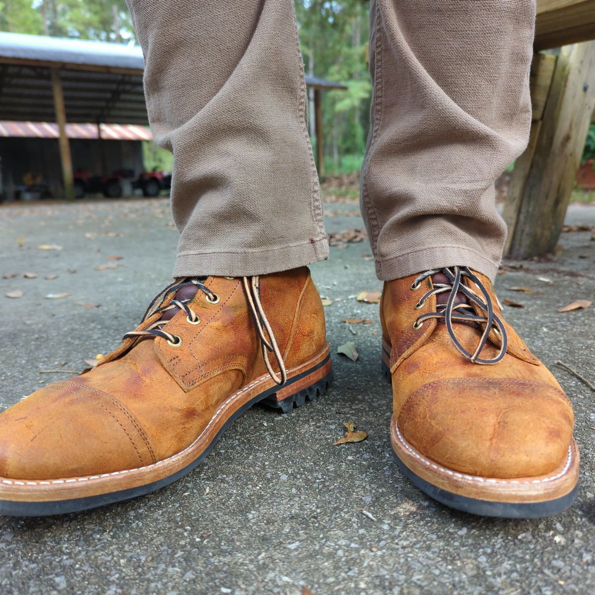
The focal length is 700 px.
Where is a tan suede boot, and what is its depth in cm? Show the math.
Position in the image: (473, 400)
Opposite edges: (407, 277), (536, 516)
Size in pixels = √((536 - 407)² + (516 - 277)²) = 272 px
Real size ≈ 17.7 cm
Depth = focal length · real size / size in pixels = 700 · 17.7 / 272 = 45.6 cm
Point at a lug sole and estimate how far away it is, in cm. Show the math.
Position in the image: (487, 487)
Opposite edges: (394, 455), (571, 505)
Size in pixels = √((571 - 394)² + (505 - 455)²) = 184 px
Real size ≈ 11.0 cm
Depth = focal length · real size / size in pixels = 700 · 11.0 / 184 = 41.8 cm
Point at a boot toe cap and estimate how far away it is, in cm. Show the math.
Position in the image: (489, 426)
Opposite edges: (398, 419), (571, 433)
Size in pixels = √((571 - 398)² + (433 - 419)²) = 174 px
Real size ≈ 10.9 cm
Depth = focal length · real size / size in pixels = 700 · 10.9 / 174 = 43.9 cm
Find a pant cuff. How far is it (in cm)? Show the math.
Position in the image: (250, 261)
Opposite edges: (174, 268), (327, 252)
Size in pixels = √((327 - 174)² + (268 - 252)²) = 154 px
Real size ≈ 12.3 cm
Depth = focal length · real size / size in pixels = 700 · 12.3 / 154 = 55.9 cm
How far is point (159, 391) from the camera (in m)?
0.489
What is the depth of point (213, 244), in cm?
55.3
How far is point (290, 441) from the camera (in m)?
0.539
